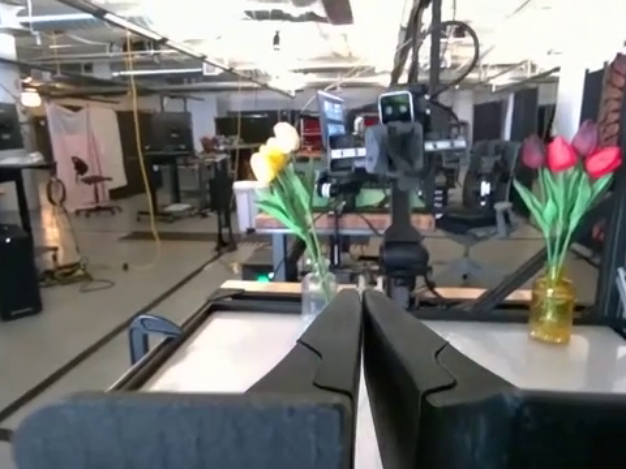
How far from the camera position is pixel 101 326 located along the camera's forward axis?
9.540ft

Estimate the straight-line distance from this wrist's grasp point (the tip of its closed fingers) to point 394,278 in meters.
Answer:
0.683

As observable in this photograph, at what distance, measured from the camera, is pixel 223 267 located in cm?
412.3

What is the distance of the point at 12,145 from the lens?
3.913m

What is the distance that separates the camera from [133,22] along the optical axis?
5106mm

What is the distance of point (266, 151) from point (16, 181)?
13.605 feet

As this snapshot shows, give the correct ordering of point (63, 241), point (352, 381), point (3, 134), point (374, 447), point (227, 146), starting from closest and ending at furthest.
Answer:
point (352, 381), point (374, 447), point (3, 134), point (63, 241), point (227, 146)

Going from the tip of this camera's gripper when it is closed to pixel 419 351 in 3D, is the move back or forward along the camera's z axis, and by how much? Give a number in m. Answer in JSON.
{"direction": "back", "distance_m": 0.038}

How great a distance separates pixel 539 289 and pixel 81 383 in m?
2.312

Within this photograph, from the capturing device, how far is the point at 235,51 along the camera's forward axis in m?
5.457

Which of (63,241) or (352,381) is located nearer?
(352,381)

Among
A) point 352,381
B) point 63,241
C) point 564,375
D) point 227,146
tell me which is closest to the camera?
point 352,381

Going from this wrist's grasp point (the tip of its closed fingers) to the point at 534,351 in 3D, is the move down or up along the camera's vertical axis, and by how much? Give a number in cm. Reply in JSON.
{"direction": "down", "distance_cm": 16.4}

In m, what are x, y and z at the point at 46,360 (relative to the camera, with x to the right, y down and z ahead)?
(-1.546, 0.731, 2.467)

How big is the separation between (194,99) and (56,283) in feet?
9.708

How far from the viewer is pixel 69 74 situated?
5.153 m

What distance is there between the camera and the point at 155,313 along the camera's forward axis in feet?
10.187

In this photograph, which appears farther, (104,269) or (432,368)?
(104,269)

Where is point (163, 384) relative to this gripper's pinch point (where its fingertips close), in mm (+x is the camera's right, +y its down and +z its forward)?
(-222, 191, 485)

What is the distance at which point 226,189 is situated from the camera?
5.328m

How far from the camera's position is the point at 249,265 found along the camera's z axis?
8.035 feet

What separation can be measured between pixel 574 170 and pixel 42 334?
10.420ft

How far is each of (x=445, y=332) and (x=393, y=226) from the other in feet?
0.694

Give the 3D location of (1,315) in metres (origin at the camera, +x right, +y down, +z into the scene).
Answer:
(-2.236, 0.587, 3.068)

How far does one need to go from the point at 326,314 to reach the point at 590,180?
63.5 cm

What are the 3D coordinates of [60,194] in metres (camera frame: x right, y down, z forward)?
(-2.861, -0.451, 4.848)

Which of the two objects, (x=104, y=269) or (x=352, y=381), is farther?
(x=104, y=269)
